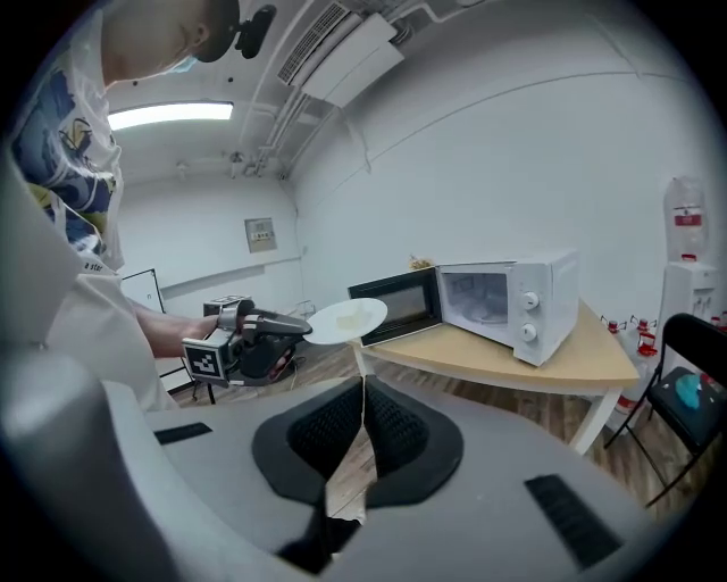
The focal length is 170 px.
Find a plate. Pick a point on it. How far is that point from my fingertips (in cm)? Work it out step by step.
Where the fingertips would meet: at (353, 371), depth ≈ 10.7 cm
Plate: at (348, 321), depth ≈ 27.1 cm
Forward = object depth - fingertip depth = 27.1 - 10.7 = 16.4 cm
Right of the fingertips ≈ -1.9 cm
Down from the fingertips ≈ -0.4 cm
Straight-line distance = √(forward² + right² + down²) = √(16.4² + (-1.9)² + (-0.4)²) = 16.5 cm
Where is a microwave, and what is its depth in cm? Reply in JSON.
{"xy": [512, 301], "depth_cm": 35.4}
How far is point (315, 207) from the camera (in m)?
2.31
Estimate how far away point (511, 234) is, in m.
0.87
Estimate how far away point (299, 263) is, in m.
2.85
